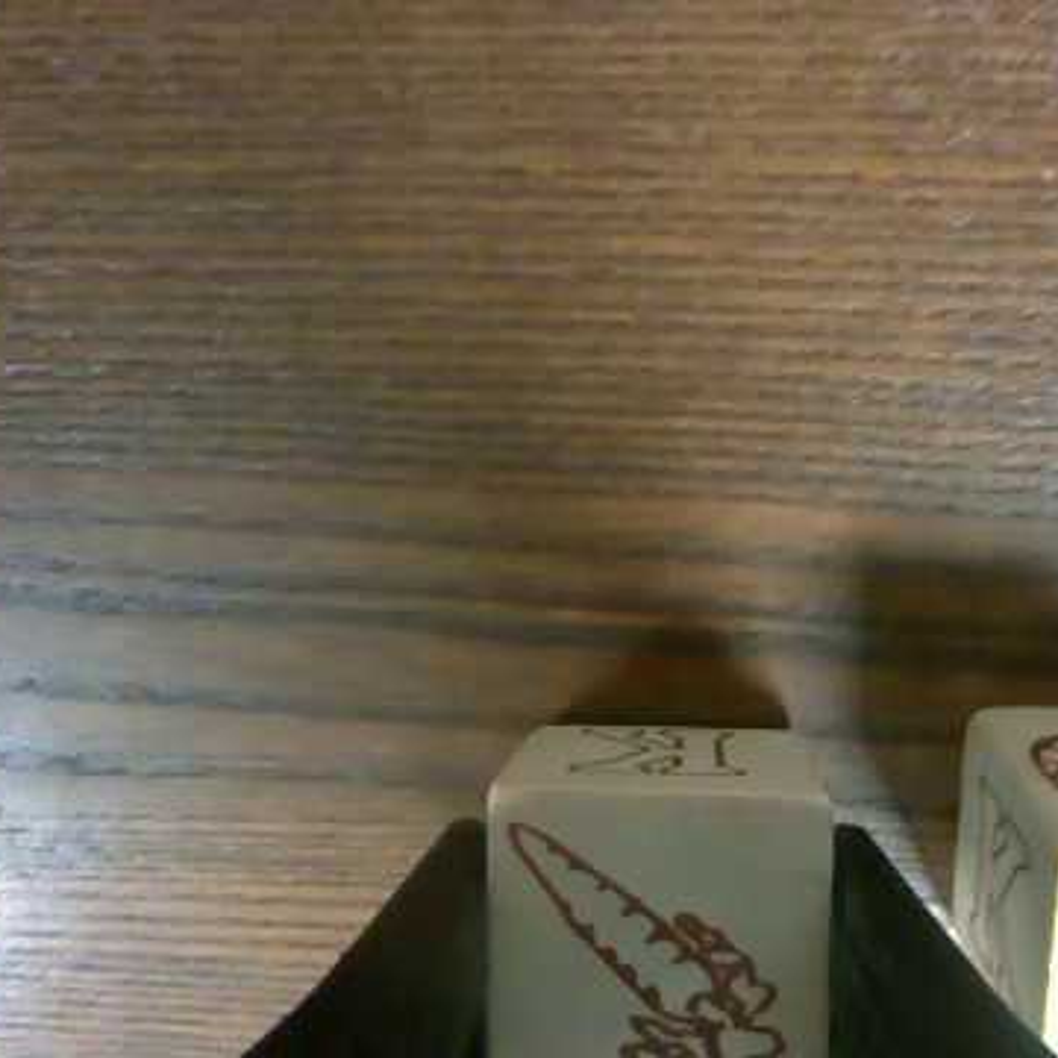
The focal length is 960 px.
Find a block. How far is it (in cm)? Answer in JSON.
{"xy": [659, 824], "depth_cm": 7.8}
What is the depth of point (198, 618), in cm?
11.2
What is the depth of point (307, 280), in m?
0.104
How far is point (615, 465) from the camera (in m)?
0.107
